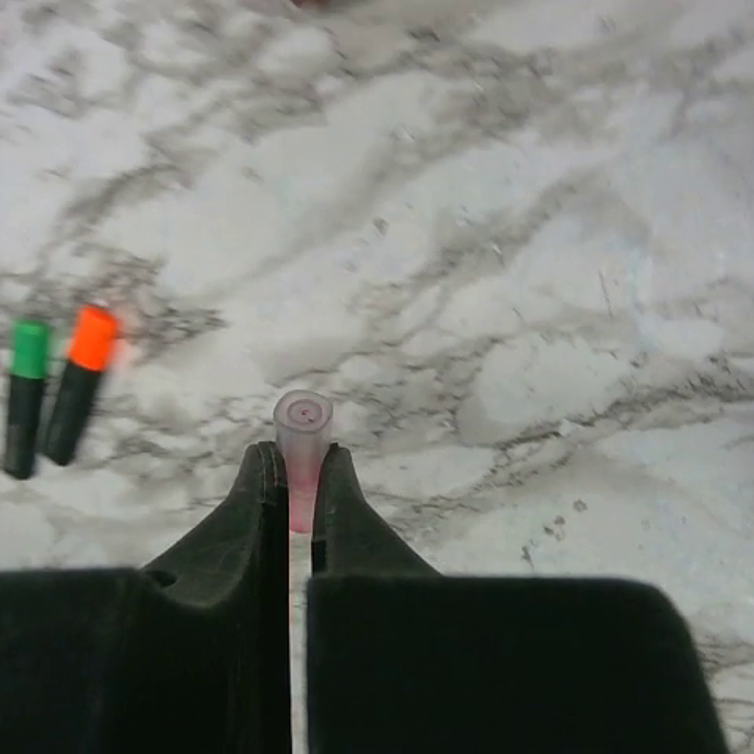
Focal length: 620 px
If this image were mirrored left-to-right, would the orange-ended pen at pixel [91, 352] then be to the right or left of the pink pen at pixel [303, 415]?
=> Right
In the camera's view, which way would the orange-ended pen at pixel [91, 352] need to slide to line up with the pink pen at pixel [303, 415]: right or left?
=> Right
If both were the same real size, which would look bigger in the photo: the orange-ended pen at pixel [91, 352] or the pink pen at pixel [303, 415]?
=> The pink pen
